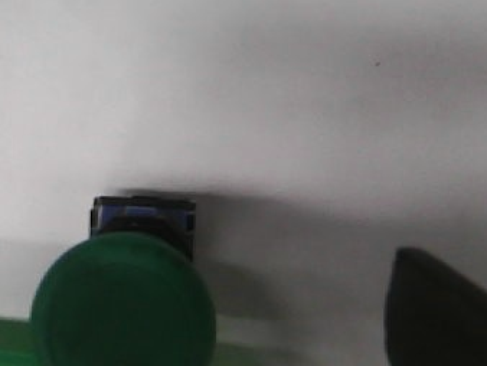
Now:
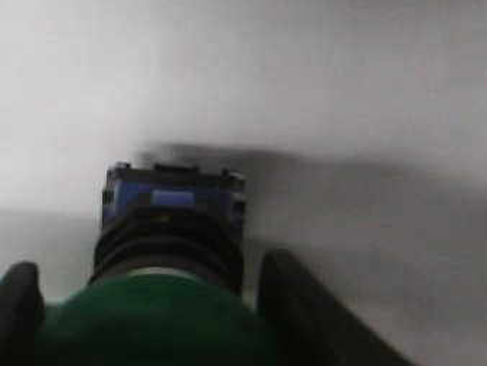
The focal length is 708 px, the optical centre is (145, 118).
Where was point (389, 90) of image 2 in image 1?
[315, 142]
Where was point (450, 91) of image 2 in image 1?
[362, 143]
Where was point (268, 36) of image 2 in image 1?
[219, 100]
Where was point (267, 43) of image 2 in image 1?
[218, 106]
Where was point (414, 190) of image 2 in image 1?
[339, 224]
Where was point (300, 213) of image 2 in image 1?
[249, 244]
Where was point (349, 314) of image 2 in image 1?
on the gripper
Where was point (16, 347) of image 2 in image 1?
on the gripper
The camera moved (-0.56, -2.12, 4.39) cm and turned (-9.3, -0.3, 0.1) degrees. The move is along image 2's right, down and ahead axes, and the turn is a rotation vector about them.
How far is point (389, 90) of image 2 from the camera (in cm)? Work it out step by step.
In image 1: (315, 142)
Lens distortion: small
Corrected for the turn = (315, 142) rotated by (9.3, 0.3, -0.1) degrees = (320, 26)
Disparity in x = 320 - 389 = -69 px
Pixels from centre = 320 - 145 = 175 px
Depth = (focal length × move right - pixels from centre × move ahead) / disparity = (708 × (-0.56) - 175 × 4.39) / (-69) = (-396.48 - 768.25) / (-69) = -1164.73 / (-69) = 16.9 cm
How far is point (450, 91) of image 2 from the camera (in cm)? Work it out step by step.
In image 1: (362, 143)
Lens distortion: small
Corrected for the turn = (362, 143) rotated by (9.3, 0.3, -0.1) degrees = (368, 27)
Disparity in x = 368 - 450 = -82 px
Pixels from centre = 368 - 145 = 223 px
Depth = (focal length × move right - pixels from centre × move ahead) / disparity = (708 × (-0.56) - 223 × 4.39) / (-82) = (-396.48 - 978.97) / (-82) = -1375.45 / (-82) = 16.8 cm
